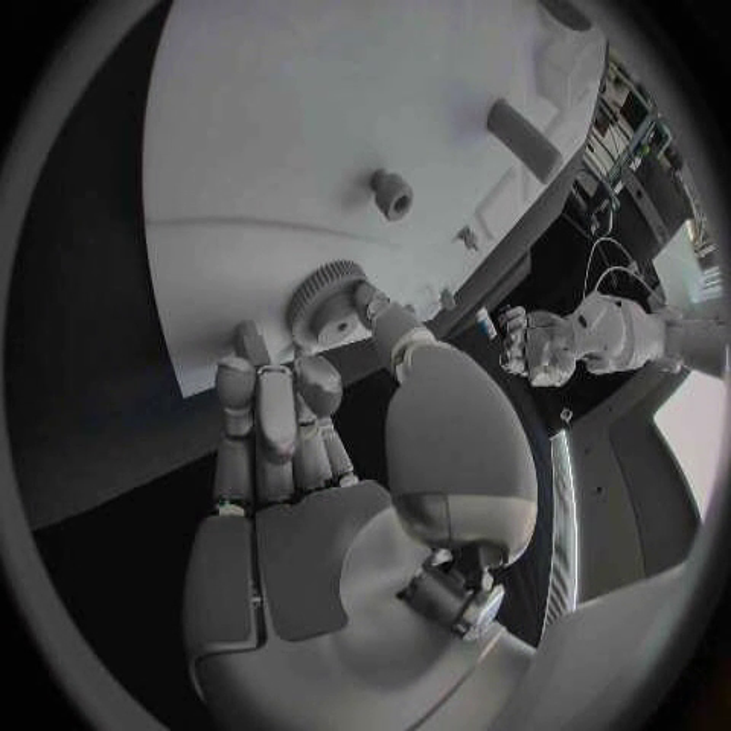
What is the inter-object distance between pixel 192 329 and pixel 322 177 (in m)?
0.08

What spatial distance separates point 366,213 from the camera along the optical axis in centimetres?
8.0

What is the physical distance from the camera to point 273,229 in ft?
0.23

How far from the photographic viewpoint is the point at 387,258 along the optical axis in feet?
0.45

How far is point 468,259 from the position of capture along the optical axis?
0.789 ft

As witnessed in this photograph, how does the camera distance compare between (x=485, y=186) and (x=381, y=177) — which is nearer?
(x=381, y=177)

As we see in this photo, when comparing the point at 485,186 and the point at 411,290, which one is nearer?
the point at 485,186

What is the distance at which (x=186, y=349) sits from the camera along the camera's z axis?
0.281ft

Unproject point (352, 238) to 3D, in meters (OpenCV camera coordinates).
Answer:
(-0.004, -0.055, 0.102)

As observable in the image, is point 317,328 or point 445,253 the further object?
point 445,253

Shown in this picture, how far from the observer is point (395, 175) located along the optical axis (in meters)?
0.06

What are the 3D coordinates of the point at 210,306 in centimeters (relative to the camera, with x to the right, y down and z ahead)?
(-7.0, -2.2, 8.0)

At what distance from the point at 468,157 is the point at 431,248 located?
0.08 metres

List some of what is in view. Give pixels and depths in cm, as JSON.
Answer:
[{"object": "toothed gear", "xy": [328, 294], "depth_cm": 11.4}]

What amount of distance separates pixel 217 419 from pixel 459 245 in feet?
0.94

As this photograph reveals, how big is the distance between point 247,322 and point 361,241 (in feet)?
0.24

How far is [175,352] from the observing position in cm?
8.2

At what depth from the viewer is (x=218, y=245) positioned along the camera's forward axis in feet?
0.20
